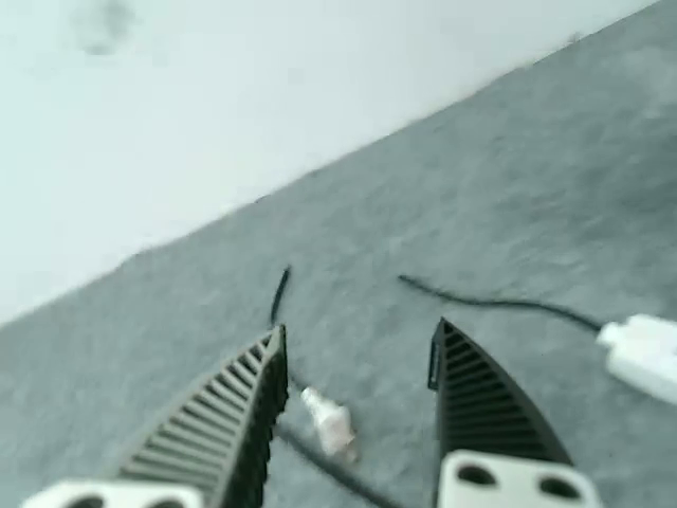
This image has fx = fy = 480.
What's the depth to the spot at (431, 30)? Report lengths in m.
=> Estimated at 0.454 m.
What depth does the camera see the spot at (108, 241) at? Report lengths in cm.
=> About 46.5 cm.
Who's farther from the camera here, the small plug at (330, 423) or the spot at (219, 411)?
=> The small plug at (330, 423) is the farther one.
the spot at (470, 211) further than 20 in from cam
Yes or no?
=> No
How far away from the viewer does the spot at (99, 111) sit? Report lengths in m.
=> Approximately 0.406 m.
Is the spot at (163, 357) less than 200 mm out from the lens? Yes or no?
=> No
